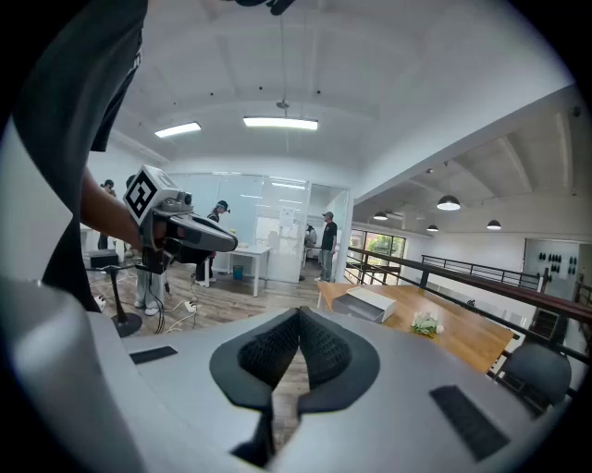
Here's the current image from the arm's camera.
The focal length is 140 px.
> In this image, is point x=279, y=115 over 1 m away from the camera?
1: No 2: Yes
2
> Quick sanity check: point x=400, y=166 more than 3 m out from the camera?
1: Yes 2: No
2
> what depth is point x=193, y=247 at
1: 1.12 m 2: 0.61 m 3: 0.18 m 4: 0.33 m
3
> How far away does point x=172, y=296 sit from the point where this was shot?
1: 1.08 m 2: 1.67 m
2
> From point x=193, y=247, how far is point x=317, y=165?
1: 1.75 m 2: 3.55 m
2
